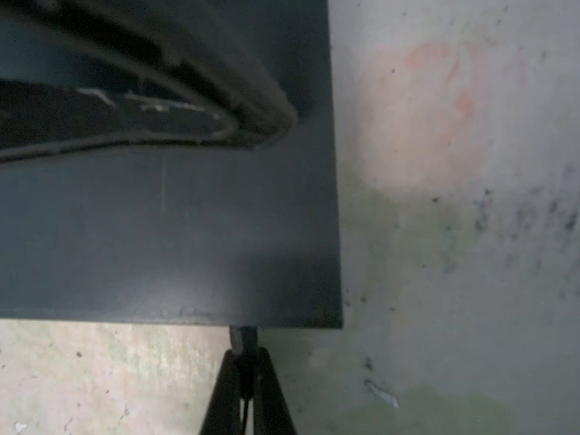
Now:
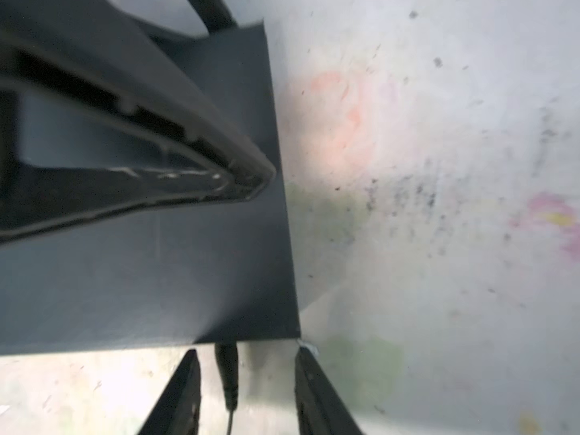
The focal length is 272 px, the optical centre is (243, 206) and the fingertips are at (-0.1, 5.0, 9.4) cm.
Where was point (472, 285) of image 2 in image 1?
out of view
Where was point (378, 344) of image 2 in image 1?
[480, 402]
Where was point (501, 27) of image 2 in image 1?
out of view
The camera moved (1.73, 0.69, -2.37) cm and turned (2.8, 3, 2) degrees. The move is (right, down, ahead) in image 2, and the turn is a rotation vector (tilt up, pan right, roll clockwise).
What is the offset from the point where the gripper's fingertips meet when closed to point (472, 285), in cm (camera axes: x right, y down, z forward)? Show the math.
Same point in image 1: out of view, so can't triangulate
Estimated depth ≈ 10.5 cm
Right of the camera ≈ 8.8 cm
Down from the camera ≈ 2.9 cm
From the fingertips = (right, down, depth) - fingertips = (8.8, 2.9, 10.5) - (-0.1, 5.0, 9.4) = (8.9, -2.1, 1.1) cm
Between the fingers? no
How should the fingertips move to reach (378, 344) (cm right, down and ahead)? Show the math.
Same point in image 1: (480, 402)
Lens distortion: small
Corrected for the turn = (480, 402) rotated by (-2.8, -3, -2) degrees = (471, 405)
Disparity in x = 471 - 378 = 93 px
Pixels from centre = 471 - 243 = 228 px
Depth = (focal length · move right - pixels from centre · move ahead) / disparity = (272 · 1.73 - 228 · (-2.37)) / 93 = (470.56 - (-540.36)) / 93 = 1010.92 / 93 = 10.9 cm
Right of the camera ≈ 5.4 cm
Down from the camera ≈ 5.2 cm
From the fingertips = (right, down, depth) - fingertips = (5.4, 5.2, 10.9) - (-0.1, 5.0, 9.4) = (5.5, 0.2, 1.5) cm
Between the fingers? no
